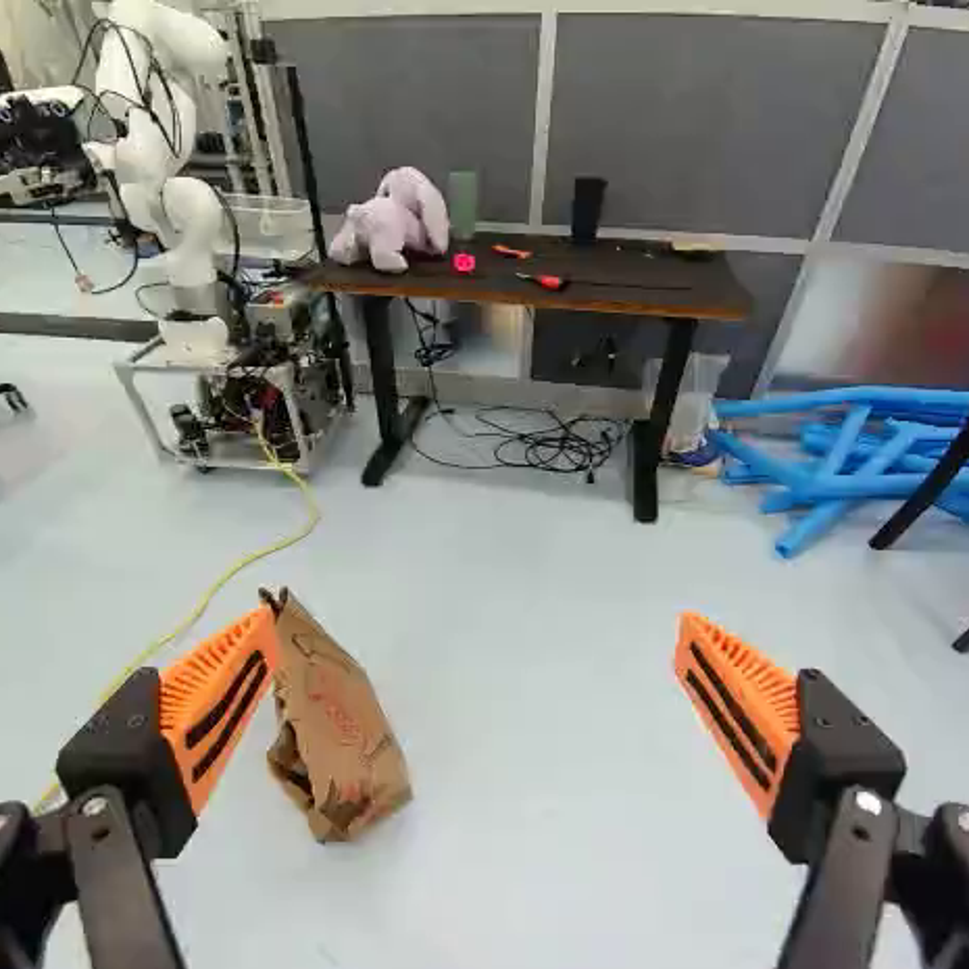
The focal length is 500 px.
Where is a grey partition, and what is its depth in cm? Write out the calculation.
Pixel: (697, 123)
Edges: (550, 114), (852, 132)
Size in the image = sqrt((852 - 550)^2 + (132 - 114)^2) = 303 px
True size: about 83.8 cm
Depth = focal length * true size / size in the image = 500 * 83.8 / 303 = 138.3 cm
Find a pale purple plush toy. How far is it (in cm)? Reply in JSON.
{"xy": [392, 219], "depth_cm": 123.5}
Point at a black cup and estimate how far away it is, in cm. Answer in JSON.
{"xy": [588, 207], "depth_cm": 145.4}
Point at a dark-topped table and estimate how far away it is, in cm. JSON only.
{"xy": [628, 296], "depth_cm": 117.3}
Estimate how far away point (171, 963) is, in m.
0.079
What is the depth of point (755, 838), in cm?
88.5
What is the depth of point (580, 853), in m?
0.868
